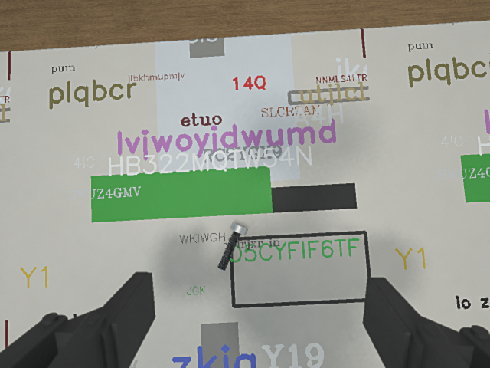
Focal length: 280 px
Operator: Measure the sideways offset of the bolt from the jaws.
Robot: Roughly 2.2 cm to the left.
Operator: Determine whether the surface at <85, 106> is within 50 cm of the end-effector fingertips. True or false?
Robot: True.
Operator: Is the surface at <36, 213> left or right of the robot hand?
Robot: Left.
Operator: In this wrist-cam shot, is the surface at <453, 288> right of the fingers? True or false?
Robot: True.
